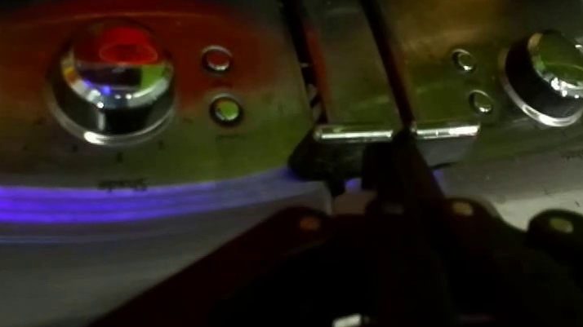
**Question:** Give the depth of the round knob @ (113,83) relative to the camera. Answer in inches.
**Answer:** Close to 6.6 inches.

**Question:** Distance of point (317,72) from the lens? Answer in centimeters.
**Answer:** Close to 20.6 centimeters.

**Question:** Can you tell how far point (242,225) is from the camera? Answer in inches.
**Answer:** About 6.9 inches.

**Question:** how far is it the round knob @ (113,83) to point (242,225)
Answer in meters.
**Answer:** It comes to 0.055 meters.

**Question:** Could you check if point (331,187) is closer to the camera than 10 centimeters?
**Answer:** No.

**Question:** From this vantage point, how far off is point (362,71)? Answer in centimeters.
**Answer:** The camera is 21.2 centimeters from point (362,71).

